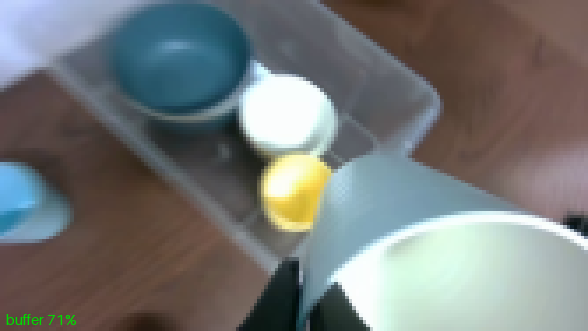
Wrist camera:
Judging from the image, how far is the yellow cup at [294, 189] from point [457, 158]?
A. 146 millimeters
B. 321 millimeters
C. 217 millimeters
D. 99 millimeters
B.
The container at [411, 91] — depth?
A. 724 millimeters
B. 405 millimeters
B.
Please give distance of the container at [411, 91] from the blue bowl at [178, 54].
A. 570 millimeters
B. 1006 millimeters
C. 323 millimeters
C.
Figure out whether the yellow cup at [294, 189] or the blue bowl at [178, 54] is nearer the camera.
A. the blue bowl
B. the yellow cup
B.
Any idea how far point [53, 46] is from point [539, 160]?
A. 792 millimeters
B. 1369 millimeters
A.
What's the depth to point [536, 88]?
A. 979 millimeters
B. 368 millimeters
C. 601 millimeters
C.
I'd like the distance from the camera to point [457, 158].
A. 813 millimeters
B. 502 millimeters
B.
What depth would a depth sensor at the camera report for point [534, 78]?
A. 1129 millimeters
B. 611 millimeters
B.
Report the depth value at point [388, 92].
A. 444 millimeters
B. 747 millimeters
A.
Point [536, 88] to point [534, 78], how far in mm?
26 millimeters.
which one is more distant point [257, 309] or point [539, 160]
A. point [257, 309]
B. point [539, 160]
B.
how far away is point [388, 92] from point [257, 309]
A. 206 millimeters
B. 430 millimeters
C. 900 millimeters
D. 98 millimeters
B.
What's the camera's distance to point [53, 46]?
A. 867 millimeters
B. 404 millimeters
B.
